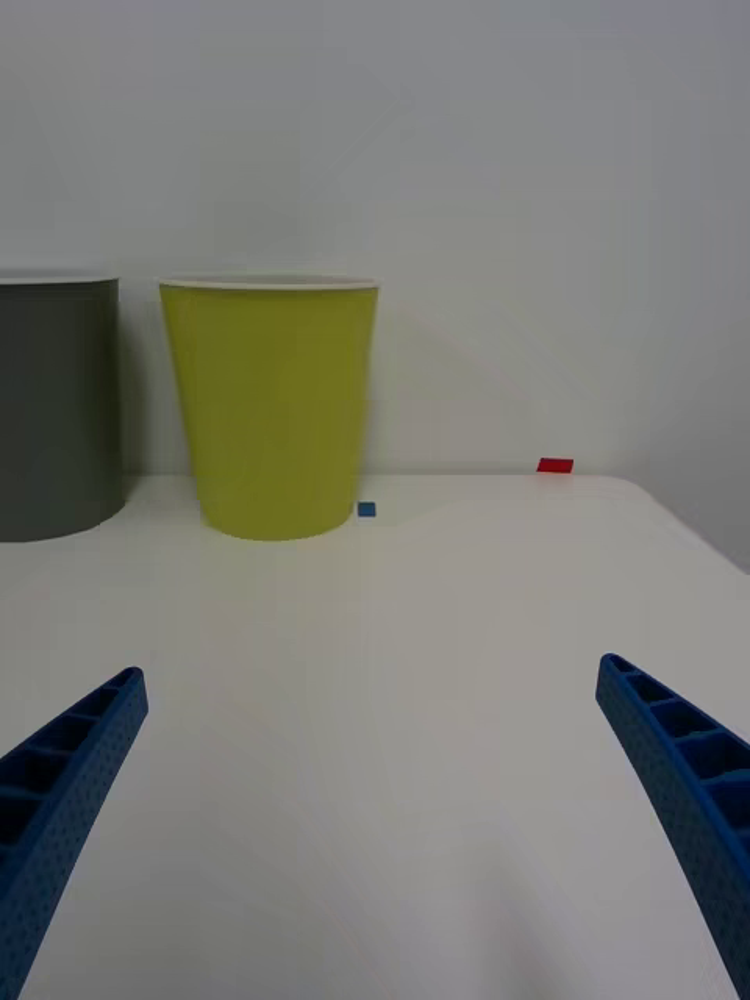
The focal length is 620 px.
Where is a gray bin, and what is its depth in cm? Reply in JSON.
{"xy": [53, 403], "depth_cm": 51.9}
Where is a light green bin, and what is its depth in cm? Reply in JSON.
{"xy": [277, 408], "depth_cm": 52.0}
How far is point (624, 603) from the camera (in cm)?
49.6
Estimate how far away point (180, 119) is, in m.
0.583
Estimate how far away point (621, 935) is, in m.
0.254
